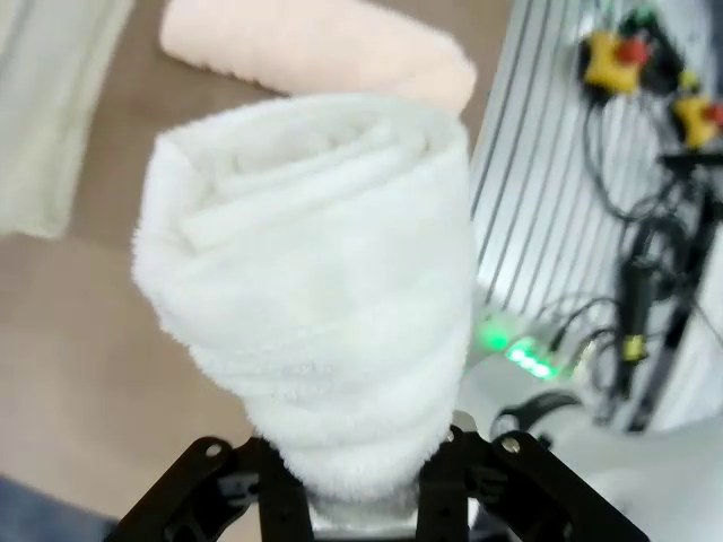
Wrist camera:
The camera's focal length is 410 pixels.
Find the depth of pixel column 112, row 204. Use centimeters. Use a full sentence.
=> Pixel column 112, row 204 lies at roughly 28.2 centimeters from the camera.
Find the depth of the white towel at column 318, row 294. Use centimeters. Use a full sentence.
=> The white towel at column 318, row 294 lies at roughly 6.5 centimeters from the camera.
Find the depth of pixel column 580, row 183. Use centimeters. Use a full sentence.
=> Pixel column 580, row 183 lies at roughly 51.0 centimeters from the camera.
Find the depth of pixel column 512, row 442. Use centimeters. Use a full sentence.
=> Pixel column 512, row 442 lies at roughly 9.9 centimeters from the camera.
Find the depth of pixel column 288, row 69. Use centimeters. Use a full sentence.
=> Pixel column 288, row 69 lies at roughly 24.2 centimeters from the camera.
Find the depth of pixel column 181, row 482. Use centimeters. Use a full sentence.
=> Pixel column 181, row 482 lies at roughly 8.5 centimeters from the camera.
